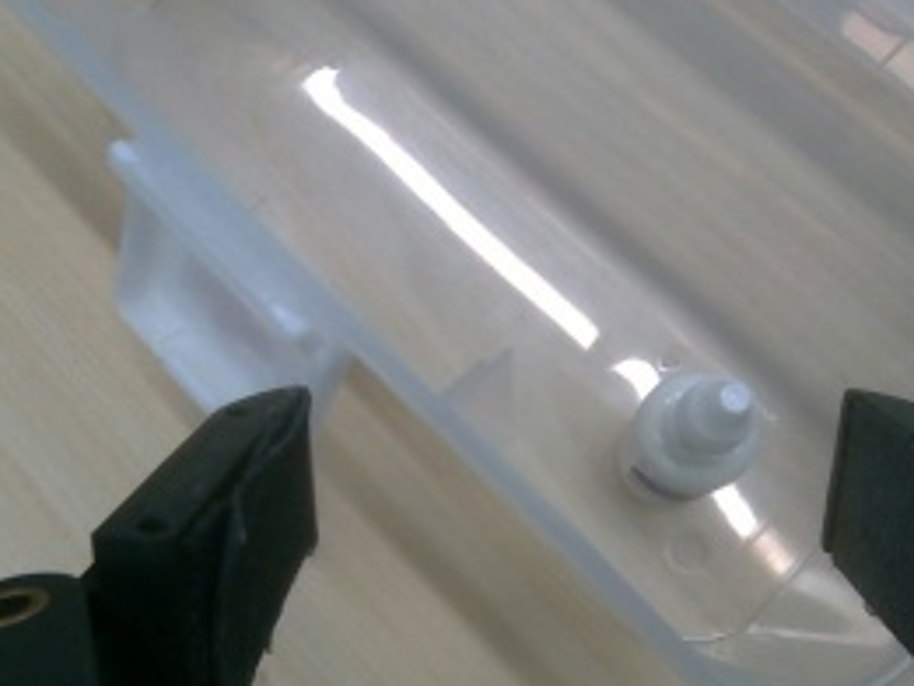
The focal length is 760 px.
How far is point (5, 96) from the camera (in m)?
0.28
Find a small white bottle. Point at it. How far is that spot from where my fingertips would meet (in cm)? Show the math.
Where the fingertips would meet: at (558, 439), depth: about 11.2 cm
Small white bottle: at (688, 439), depth: about 17.6 cm
Forward = object depth - fingertip depth = 17.6 - 11.2 = 6.4 cm
Right of the fingertips: about 3.5 cm
Down from the fingertips: about 0.5 cm
Total distance = sqrt(forward^2 + right^2 + down^2) = sqrt(6.4^2 + 3.5^2 + 0.5^2) = 7.3 cm
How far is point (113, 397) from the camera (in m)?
0.25
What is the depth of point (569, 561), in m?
0.24
